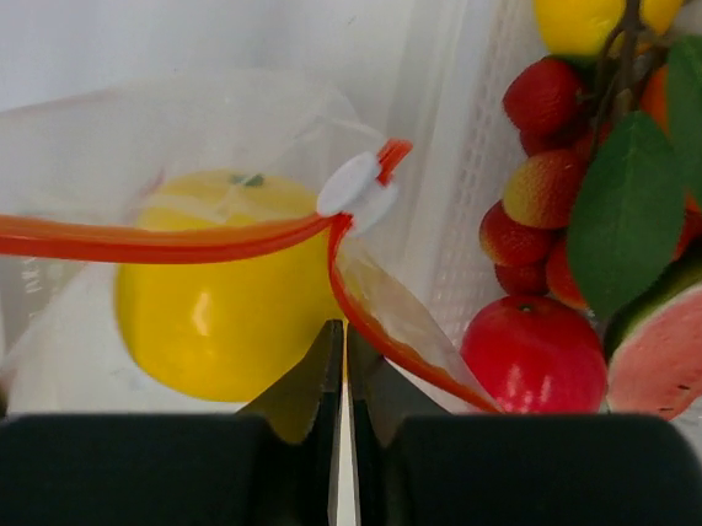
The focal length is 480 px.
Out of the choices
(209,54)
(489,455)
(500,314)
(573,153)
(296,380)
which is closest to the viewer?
(489,455)

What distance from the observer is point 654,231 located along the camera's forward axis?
0.185 meters

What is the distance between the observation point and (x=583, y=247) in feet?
0.640

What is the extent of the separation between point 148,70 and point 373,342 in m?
0.398

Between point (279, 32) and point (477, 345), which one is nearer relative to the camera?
point (477, 345)

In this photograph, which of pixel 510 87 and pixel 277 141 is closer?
pixel 510 87

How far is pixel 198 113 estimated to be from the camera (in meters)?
0.403

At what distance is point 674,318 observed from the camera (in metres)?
0.231

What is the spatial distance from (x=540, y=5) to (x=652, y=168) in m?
0.102

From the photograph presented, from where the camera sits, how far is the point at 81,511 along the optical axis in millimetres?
30

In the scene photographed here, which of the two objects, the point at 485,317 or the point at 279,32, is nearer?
the point at 485,317

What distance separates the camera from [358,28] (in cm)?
35.1

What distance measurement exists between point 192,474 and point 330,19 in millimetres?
379

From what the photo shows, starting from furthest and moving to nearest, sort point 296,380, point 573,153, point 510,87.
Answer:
point 510,87
point 573,153
point 296,380

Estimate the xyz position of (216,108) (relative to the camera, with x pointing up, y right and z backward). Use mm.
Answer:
(127, -110, -396)

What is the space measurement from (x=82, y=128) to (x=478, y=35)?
37.2 cm

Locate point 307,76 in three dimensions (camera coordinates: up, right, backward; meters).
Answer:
(0.141, -0.033, -0.366)

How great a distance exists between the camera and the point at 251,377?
0.135m

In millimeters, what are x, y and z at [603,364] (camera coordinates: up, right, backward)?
(-53, 132, -250)

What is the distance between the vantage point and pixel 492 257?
0.266m

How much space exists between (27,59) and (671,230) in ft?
1.841

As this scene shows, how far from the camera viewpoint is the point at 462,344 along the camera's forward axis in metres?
0.269

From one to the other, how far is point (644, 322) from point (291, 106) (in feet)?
0.908
